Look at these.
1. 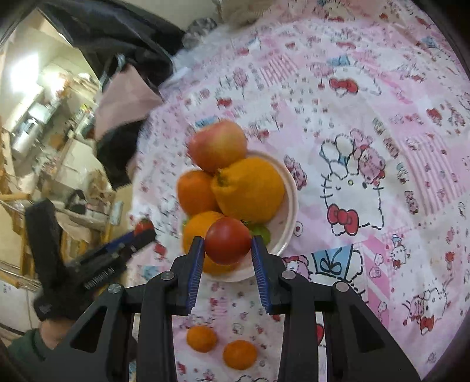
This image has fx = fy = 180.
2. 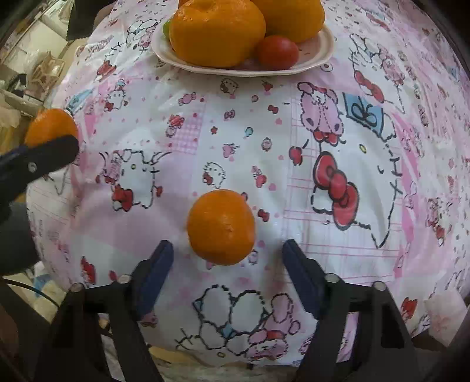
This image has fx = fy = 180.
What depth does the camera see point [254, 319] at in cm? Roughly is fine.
11 cm.
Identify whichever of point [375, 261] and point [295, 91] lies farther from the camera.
Point [295, 91].
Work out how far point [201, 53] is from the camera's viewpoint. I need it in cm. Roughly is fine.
10 cm.
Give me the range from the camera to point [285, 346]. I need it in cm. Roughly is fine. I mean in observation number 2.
10 cm.
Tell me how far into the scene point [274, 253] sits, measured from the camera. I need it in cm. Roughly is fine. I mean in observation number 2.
12 cm.
